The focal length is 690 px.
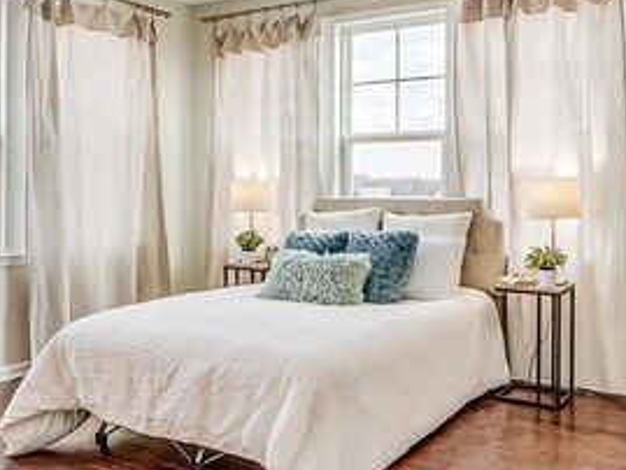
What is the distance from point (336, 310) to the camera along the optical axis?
10.8ft

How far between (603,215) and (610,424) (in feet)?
3.68

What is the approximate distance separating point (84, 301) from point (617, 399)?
133 inches

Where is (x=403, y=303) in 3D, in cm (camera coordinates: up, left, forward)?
(-35, -48, 354)

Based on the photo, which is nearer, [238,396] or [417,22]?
[238,396]

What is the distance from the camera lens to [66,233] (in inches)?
180

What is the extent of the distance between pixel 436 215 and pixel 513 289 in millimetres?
693

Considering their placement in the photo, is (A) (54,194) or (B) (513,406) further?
(A) (54,194)

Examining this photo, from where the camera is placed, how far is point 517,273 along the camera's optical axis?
4017 mm

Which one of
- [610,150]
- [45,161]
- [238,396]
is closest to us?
[238,396]

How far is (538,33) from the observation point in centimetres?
387

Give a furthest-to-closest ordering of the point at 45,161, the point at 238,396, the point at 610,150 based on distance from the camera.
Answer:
the point at 45,161, the point at 610,150, the point at 238,396

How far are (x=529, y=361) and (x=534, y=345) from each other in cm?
10

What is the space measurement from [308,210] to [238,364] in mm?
2276

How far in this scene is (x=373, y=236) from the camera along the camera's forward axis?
3779 millimetres

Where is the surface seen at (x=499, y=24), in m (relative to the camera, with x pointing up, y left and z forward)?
(1.29, -1.15, 4.01)

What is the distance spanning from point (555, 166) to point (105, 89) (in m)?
3.03

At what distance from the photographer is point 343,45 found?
4.90 m

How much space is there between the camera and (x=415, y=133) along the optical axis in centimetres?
457

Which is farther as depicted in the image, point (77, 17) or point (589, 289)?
point (77, 17)

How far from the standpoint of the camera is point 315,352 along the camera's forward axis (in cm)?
261

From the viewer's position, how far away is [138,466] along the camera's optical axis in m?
3.12

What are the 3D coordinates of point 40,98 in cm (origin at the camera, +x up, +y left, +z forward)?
(85, 163, 444)
